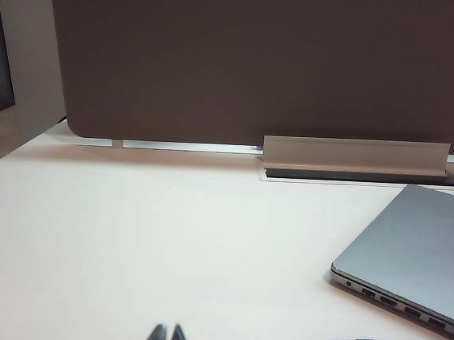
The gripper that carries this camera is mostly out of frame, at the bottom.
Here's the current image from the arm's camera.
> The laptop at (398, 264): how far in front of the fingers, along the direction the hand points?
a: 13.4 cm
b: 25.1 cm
b
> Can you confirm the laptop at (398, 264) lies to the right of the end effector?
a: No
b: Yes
b
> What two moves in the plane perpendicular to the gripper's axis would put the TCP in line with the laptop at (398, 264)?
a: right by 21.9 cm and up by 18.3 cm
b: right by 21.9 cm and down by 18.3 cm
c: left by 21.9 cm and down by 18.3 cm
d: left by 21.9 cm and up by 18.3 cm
b
